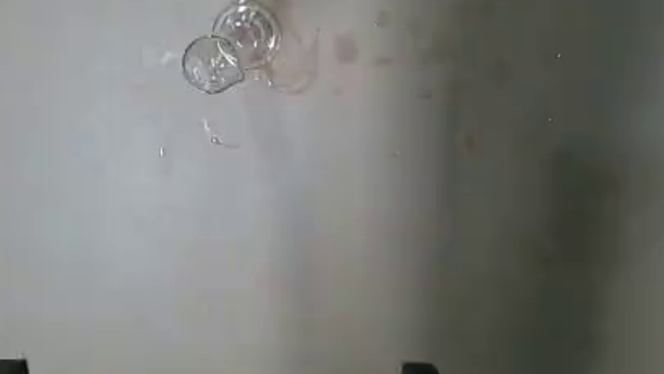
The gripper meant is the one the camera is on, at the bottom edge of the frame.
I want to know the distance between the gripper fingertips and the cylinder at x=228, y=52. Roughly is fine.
427 mm
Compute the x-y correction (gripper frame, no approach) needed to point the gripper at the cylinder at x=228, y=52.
left: 21 mm and up: 99 mm
